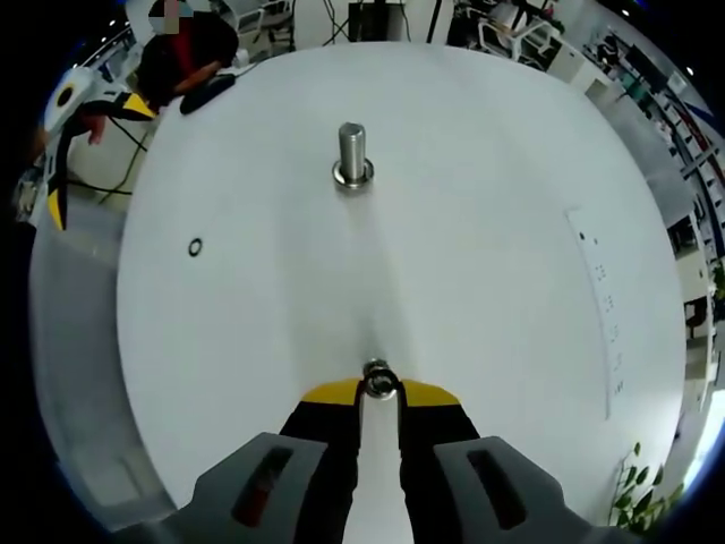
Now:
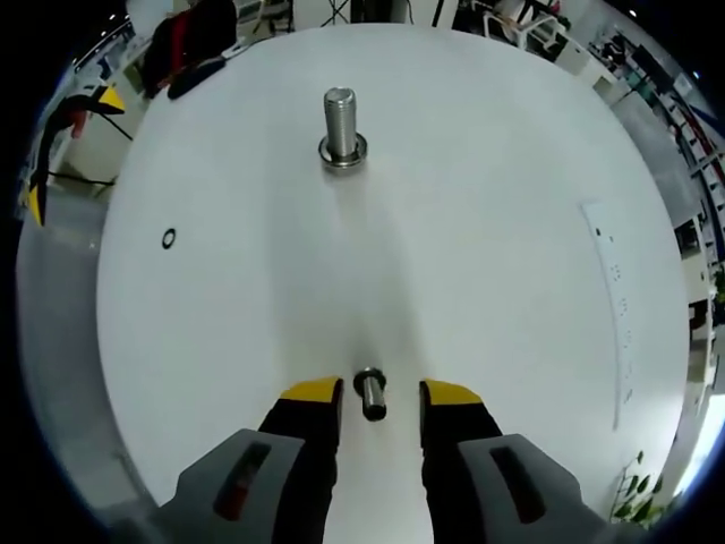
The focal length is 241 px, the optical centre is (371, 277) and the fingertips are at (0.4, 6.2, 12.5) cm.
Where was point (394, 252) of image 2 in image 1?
[396, 261]
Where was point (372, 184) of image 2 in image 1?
[377, 201]
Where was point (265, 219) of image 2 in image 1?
[285, 232]
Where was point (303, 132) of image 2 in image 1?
[314, 152]
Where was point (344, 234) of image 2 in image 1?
[355, 246]
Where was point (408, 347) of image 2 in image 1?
[408, 350]
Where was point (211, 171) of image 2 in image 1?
[231, 187]
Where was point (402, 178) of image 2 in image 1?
[403, 196]
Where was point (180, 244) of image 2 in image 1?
[205, 253]
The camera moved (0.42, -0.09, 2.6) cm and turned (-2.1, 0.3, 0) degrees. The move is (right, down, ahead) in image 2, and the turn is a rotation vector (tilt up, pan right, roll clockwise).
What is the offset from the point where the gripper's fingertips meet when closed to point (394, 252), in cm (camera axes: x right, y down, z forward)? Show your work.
Match in image 1: (396, 261)
Lens distortion: small
Corrected for the turn = (396, 261) rotated by (2.1, -0.3, 0) degrees = (395, 252)
Disparity in x = 395 - 394 = 1 px, too small to triangulate
Depth by eye ≈ 16.0 cm
Right of the camera = (x - centre x) · depth / focal length = (394 - 371) · 16.0 / 241 = 1.5 cm
Down from the camera = (y - centre y) · depth / focal length = (252 - 277) · 16.0 / 241 = -1.7 cm
From the fingertips = (right, down, depth) - fingertips = (1.5, -1.7, 16.0) - (0.4, 6.2, 12.5) = (1.1, -7.9, 3.5) cm
Would closing now pinch that exact spot? no
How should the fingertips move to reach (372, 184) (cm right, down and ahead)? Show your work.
Match in image 1: (377, 201)
Lens distortion: small
Corrected for the turn = (377, 201) rotated by (2.1, -0.3, 0) degrees = (376, 191)
Disparity in y = 191 - 184 = 7 px, too small to triangulate
Depth by eye ≈ 17.1 cm
Right of the camera ≈ 0.1 cm
Down from the camera ≈ -7.0 cm
From the fingertips = (right, down, depth) - fingertips = (0.1, -7.0, 17.1) - (0.4, 6.2, 12.5) = (-0.3, -13.2, 4.6) cm
Would closing now pinch that exact spot? no
